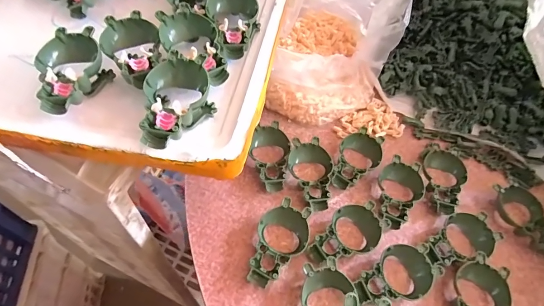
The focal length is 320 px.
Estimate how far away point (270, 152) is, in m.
0.423
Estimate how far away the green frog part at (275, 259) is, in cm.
37.4
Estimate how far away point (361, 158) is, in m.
0.438
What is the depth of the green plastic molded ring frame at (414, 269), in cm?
37.0
